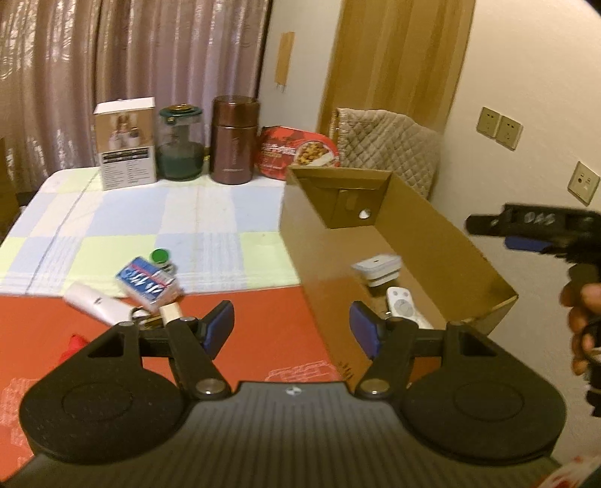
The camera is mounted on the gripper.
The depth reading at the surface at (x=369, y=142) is 0.755 m.
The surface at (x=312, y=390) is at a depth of 0.060 m.
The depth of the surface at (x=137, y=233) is 0.444 m.
